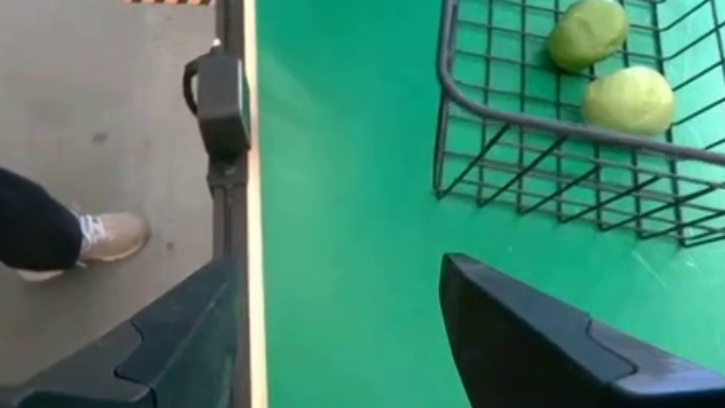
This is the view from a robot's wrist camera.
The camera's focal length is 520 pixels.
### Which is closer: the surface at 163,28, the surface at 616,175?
It's the surface at 616,175.

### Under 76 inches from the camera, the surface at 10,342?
Yep.

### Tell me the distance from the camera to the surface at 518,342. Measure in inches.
Its depth is about 3.1 inches.

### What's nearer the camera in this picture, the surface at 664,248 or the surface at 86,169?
Going with the surface at 664,248.

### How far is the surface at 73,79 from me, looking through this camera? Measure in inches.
Approximately 52.4 inches.

